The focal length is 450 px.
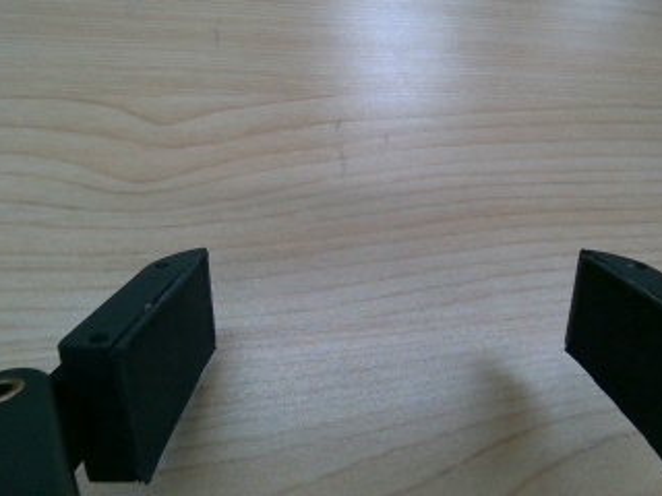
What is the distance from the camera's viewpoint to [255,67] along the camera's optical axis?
0.549ft

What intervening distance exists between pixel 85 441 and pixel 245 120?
0.112m

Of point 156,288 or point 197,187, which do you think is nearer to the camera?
point 156,288

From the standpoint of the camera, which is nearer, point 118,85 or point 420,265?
point 420,265

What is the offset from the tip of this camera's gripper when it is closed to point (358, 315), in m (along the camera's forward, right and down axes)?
(0.005, -0.008, 0.010)

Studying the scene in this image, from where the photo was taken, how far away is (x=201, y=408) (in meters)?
0.104

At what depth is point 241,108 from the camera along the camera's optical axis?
155 millimetres

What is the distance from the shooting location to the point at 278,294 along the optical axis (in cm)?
12.0

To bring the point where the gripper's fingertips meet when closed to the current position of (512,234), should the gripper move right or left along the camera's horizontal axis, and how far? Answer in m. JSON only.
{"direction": "right", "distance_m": 0.040}

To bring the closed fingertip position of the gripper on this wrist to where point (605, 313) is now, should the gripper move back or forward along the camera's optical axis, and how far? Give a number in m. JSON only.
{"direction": "back", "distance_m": 0.031}

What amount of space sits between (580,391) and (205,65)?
16.0cm

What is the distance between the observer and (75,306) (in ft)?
0.376

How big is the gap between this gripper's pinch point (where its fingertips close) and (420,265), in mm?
18

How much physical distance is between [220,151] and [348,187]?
0.042 m

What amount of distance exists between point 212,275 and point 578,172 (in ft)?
0.408

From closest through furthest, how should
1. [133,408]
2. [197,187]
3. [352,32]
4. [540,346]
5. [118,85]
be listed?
[133,408], [540,346], [197,187], [118,85], [352,32]

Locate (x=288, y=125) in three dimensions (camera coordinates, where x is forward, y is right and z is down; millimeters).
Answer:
(152, -14, -42)

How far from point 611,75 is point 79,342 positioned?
0.209 m

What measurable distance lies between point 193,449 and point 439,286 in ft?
0.240

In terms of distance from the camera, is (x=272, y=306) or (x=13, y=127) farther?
(x=13, y=127)

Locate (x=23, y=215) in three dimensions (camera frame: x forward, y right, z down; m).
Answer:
(0.127, -0.085, -0.009)

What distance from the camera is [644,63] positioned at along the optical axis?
18.7 centimetres

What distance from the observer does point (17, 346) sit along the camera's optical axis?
10.9cm

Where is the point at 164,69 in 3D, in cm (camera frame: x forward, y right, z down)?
(16.3, -6.0, -6.4)

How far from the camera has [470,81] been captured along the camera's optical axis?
0.172 meters

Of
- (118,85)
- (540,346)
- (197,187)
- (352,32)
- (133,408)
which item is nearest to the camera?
(133,408)

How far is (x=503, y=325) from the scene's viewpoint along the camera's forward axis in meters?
0.118
